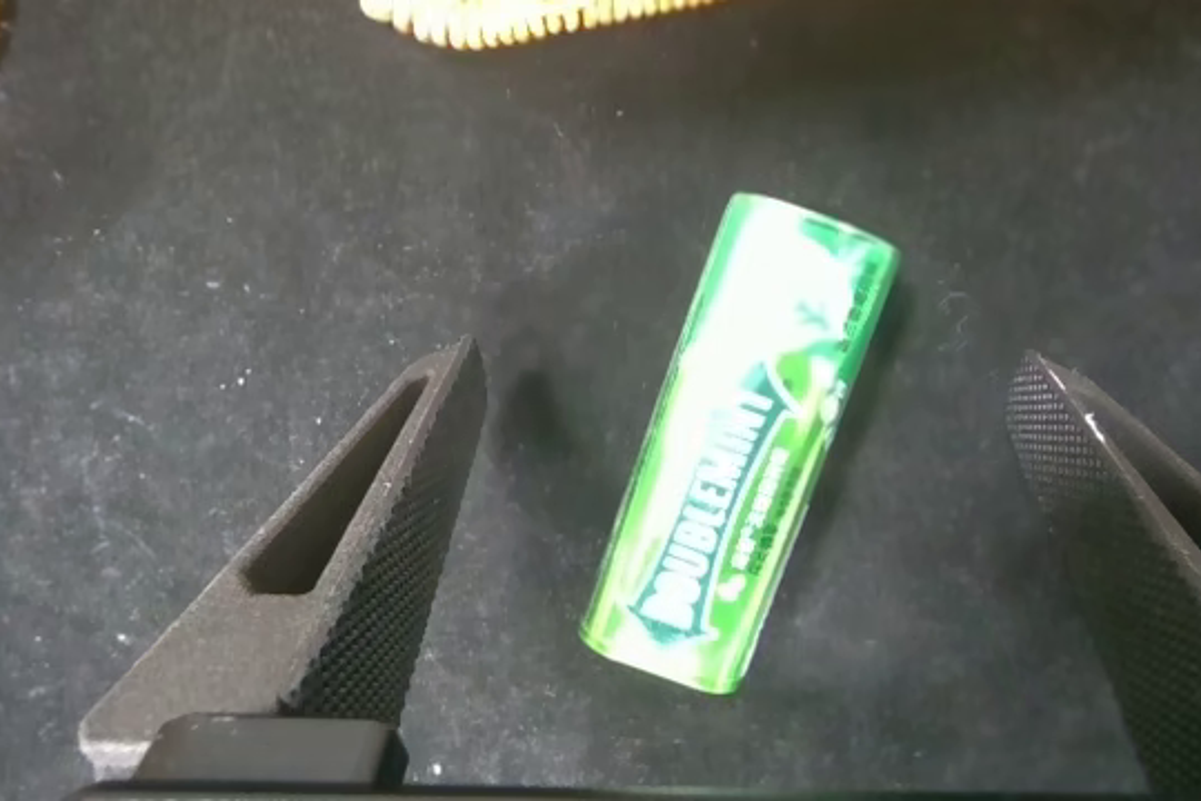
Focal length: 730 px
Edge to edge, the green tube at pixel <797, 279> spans 28 mm.
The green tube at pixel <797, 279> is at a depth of 114 mm.
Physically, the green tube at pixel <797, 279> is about 78 mm in length.
